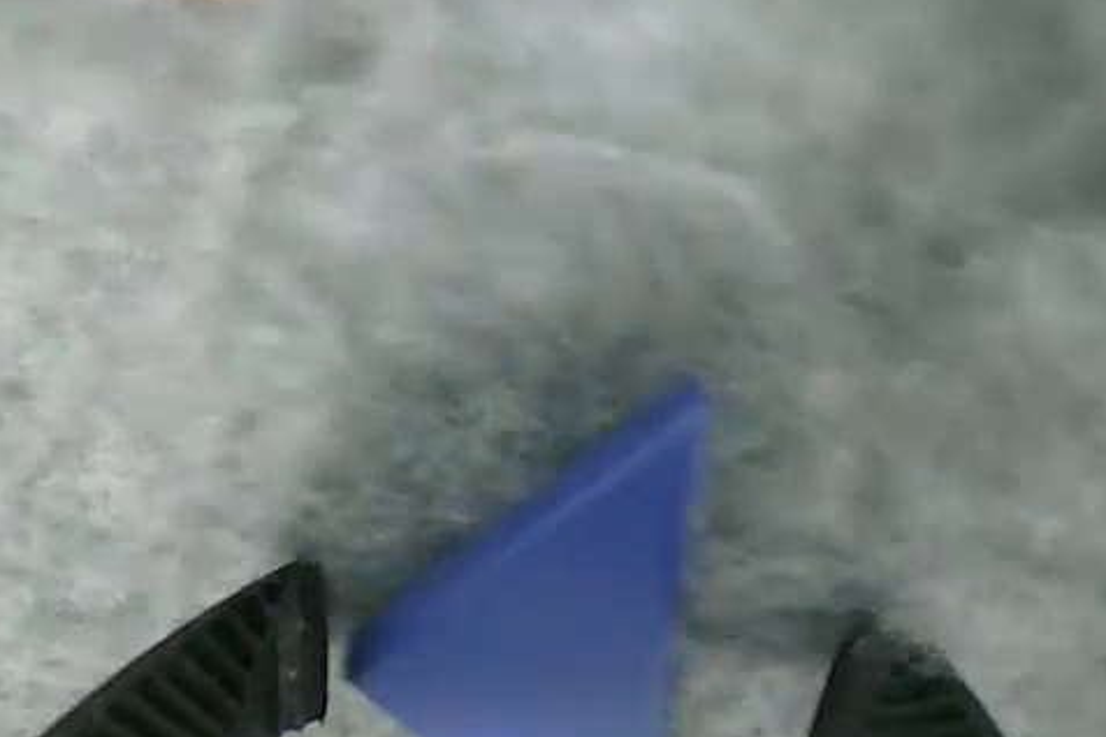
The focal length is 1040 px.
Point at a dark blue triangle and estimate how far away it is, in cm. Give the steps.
Pixel: (564, 626)
Endpoints: (403, 588), (670, 638)
Apparent size = √((670 − 403)² + (638 − 588)²) = 272 px
Actual size ≈ 2.9 cm
Depth = focal length × actual size ÷ apparent size = 1040 × 2.9 ÷ 272 = 11.1 cm
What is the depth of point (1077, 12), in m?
0.088
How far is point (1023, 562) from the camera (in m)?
0.114
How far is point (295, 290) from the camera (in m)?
0.103
